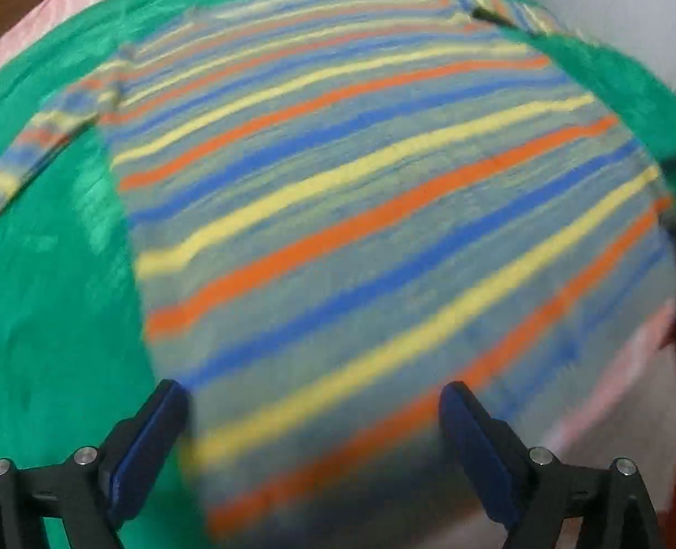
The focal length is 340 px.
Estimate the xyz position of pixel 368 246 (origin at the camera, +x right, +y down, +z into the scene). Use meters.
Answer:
(0.014, -0.012, 0.151)

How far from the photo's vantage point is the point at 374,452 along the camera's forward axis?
0.367 feet

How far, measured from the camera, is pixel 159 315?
13.6cm

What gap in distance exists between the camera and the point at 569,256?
0.495ft

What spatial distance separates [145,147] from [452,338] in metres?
0.213

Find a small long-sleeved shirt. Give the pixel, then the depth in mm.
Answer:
[369, 201], 163 mm

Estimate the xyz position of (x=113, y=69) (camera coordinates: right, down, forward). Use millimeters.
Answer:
(-240, -233, 263)

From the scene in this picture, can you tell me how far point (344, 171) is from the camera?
17.2 cm

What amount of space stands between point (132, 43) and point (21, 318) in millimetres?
381

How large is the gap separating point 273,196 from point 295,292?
54 millimetres

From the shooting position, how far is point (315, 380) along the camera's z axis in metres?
0.124

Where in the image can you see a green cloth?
(10, 312)

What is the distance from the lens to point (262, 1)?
0.335 meters

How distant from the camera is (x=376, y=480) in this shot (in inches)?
4.21

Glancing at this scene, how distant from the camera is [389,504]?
0.103m

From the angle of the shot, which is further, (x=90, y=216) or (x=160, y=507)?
(x=90, y=216)

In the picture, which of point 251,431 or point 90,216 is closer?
point 251,431

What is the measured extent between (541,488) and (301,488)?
0.273ft

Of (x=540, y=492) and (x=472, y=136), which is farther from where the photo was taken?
(x=472, y=136)
